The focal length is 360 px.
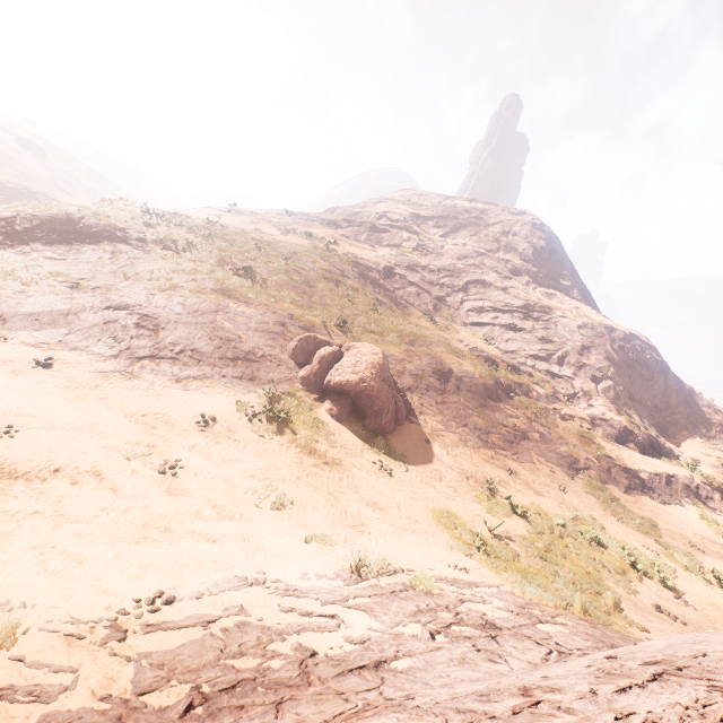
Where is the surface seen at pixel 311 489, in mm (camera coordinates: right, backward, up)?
(-1433, -10305, -3655)

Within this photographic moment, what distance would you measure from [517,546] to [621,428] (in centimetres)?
1703

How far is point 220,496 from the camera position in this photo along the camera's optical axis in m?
8.74

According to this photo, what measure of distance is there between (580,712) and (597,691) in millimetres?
295

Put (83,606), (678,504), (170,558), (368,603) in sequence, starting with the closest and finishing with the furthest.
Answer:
(83,606)
(368,603)
(170,558)
(678,504)

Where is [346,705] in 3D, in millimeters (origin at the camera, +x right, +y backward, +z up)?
(-135, -3209, -3054)

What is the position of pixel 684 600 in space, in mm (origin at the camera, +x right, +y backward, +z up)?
(9821, -11008, -7275)

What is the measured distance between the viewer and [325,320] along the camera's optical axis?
19219 mm

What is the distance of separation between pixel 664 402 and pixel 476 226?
2694 centimetres

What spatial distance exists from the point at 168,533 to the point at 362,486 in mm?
5746

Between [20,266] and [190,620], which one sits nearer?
[190,620]

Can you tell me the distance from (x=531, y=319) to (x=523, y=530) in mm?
23337

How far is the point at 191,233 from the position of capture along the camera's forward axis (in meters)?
21.3

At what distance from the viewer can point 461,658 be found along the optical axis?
4.32 meters

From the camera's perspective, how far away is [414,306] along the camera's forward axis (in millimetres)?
29203

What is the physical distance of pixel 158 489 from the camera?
8.27 meters

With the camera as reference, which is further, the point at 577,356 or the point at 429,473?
the point at 577,356

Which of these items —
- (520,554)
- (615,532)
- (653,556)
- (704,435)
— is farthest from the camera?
(704,435)

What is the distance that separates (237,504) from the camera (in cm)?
871

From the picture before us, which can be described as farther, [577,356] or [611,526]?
[577,356]

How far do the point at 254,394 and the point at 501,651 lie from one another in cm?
1094

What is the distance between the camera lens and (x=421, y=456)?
14289mm

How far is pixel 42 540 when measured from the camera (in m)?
6.07
